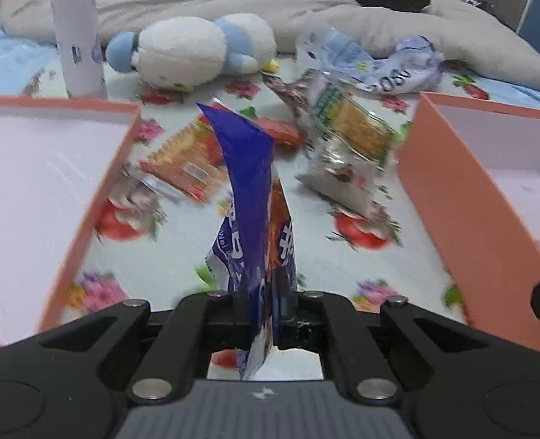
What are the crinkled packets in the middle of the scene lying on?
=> They are lying on a white cloth with a floral pattern.
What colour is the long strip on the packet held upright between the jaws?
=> The strip is dark blue.
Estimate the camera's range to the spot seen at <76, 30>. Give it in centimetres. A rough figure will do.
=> 39 centimeters
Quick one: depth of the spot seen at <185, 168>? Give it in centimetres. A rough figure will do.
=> 44 centimeters
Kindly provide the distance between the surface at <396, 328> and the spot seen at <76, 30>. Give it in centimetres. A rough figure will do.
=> 48 centimeters
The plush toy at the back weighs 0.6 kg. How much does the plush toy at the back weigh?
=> The plush toy at the back weighs 0.6 kg.
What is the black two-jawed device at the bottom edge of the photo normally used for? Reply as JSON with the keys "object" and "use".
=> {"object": "robot gripper", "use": "grasping and holding objects"}
